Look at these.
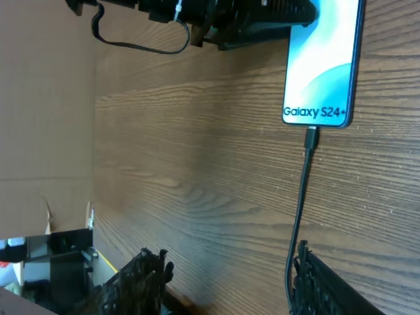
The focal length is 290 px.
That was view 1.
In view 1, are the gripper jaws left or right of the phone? Left.
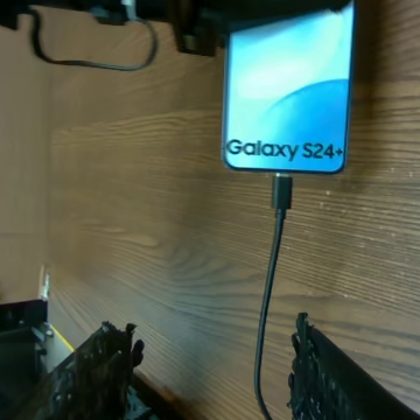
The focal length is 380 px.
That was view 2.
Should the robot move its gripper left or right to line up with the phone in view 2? Right.
